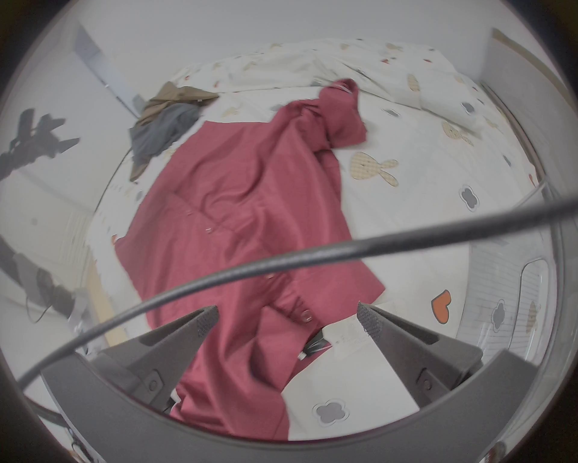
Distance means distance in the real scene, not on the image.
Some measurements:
The vector from the spot at (x=213, y=111) to the spot at (x=389, y=352) has a length of 71.2 cm.
Of the spot at (x=254, y=222) and the spot at (x=389, y=352), the one sitting further away is the spot at (x=254, y=222).
From the lens, the spot at (x=278, y=251) is about 19.3 cm away.
Measured from the camera, the spot at (x=313, y=200) is 19.8 cm away.
